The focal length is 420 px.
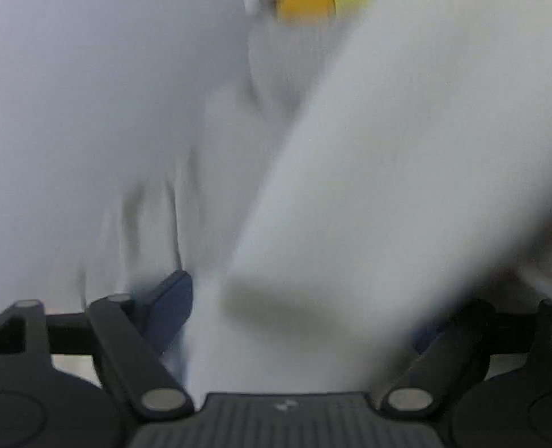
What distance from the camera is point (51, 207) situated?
1.110 meters

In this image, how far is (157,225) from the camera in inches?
19.05

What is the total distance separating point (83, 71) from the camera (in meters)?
0.932

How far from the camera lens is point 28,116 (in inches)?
37.93

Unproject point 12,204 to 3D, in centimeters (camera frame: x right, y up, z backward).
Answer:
(-78.2, 4.1, -108.5)

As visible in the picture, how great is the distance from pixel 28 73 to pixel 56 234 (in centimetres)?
48.5

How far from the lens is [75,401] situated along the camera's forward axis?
0.056 metres

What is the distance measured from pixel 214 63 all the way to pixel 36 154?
55.1 cm

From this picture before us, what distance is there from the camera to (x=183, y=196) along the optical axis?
0.466 metres

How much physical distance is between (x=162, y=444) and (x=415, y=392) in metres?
0.039

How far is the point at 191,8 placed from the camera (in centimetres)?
89.8

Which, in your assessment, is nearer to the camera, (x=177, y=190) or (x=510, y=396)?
(x=510, y=396)

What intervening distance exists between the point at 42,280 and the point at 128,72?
74.1 cm

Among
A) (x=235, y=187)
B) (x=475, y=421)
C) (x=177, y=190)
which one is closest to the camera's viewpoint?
(x=475, y=421)

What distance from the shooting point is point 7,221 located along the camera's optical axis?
3.638 ft

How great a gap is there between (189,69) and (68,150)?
0.395 metres

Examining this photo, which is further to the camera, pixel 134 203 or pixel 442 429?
pixel 134 203

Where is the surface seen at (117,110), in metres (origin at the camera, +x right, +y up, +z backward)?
(-0.406, 0.283, -1.002)

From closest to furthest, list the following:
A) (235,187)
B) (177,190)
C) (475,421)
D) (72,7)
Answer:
(475,421)
(235,187)
(177,190)
(72,7)

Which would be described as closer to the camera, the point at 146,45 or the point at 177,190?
the point at 177,190

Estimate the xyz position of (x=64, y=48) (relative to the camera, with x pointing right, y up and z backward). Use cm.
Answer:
(-53.0, 42.1, -89.2)

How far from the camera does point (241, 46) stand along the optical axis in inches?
38.04

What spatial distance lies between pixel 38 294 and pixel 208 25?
1.016 meters
